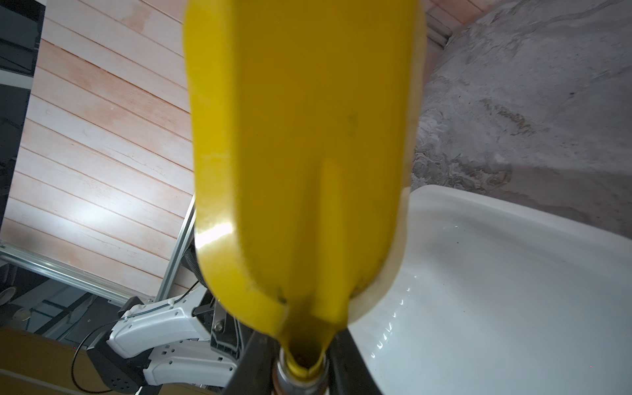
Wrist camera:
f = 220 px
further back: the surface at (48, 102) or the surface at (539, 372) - The surface at (48, 102)
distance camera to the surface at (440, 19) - 534 mm
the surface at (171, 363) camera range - 369 mm
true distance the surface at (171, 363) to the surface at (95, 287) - 498 mm
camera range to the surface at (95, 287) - 661 mm
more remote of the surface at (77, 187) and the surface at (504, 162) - The surface at (77, 187)
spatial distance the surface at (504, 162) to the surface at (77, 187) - 957 mm
